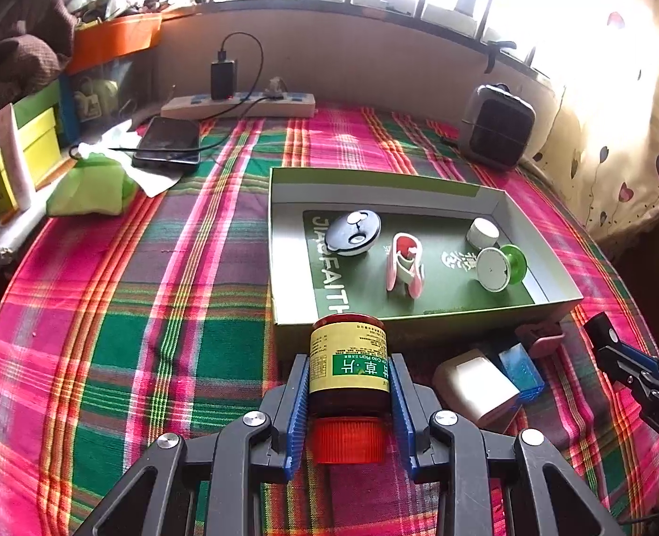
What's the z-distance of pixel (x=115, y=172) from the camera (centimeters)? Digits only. 18.6
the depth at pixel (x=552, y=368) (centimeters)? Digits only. 16.3
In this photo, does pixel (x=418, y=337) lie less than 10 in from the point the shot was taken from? Yes
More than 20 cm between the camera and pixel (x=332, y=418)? No
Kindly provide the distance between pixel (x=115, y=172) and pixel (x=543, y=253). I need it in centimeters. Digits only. 38.2
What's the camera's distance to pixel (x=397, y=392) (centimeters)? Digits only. 8.9
